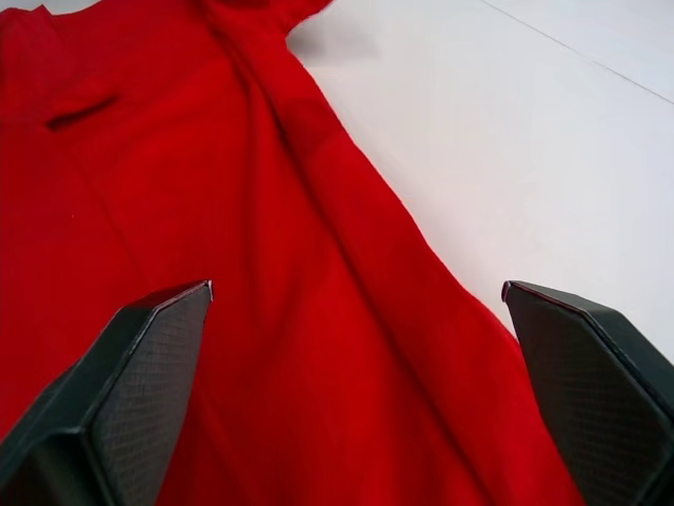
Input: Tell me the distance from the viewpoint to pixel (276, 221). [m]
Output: 0.190
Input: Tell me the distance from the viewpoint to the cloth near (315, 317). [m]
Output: 0.160
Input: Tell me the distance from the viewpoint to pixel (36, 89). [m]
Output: 0.250
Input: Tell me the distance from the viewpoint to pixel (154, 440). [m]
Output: 0.069
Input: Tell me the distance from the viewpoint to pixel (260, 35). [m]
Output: 0.271
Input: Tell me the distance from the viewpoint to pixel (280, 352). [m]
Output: 0.151
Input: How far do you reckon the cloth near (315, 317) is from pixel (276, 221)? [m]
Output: 0.053
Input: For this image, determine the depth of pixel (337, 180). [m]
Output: 0.195
